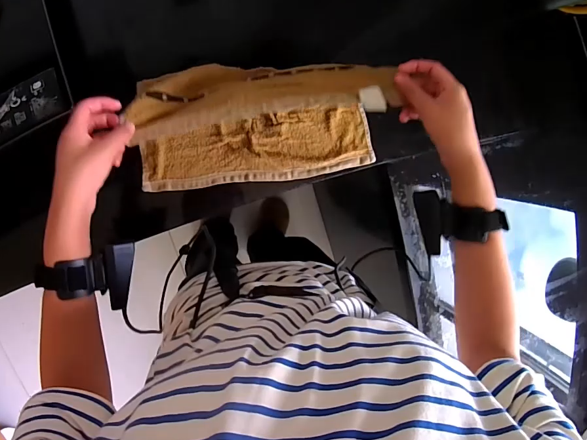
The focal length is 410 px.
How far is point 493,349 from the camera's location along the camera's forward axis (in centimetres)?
37.2

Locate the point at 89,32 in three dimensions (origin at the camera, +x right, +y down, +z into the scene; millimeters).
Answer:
(-328, -339, 574)

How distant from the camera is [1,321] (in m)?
1.20

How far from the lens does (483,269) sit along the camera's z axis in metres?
0.38

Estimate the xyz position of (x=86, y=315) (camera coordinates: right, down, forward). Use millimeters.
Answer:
(-194, 85, 335)

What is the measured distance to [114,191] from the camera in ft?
2.34

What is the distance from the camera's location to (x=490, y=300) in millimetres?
377

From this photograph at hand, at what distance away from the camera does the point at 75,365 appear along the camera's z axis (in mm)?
320

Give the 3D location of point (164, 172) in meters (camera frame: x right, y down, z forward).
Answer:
(-0.171, -0.068, 0.527)

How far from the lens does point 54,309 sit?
1.053ft

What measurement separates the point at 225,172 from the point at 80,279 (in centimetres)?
26.3

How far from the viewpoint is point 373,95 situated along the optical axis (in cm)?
42.2

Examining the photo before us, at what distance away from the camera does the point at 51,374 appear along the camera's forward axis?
1.026 feet
